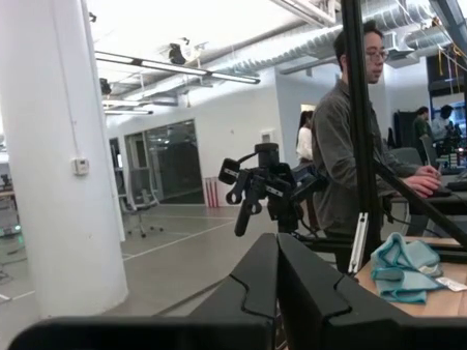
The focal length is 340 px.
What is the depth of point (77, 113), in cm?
255.2
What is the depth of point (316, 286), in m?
0.07
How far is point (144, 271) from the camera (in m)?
3.50
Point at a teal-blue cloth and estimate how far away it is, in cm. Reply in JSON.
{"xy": [406, 263], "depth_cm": 68.1}
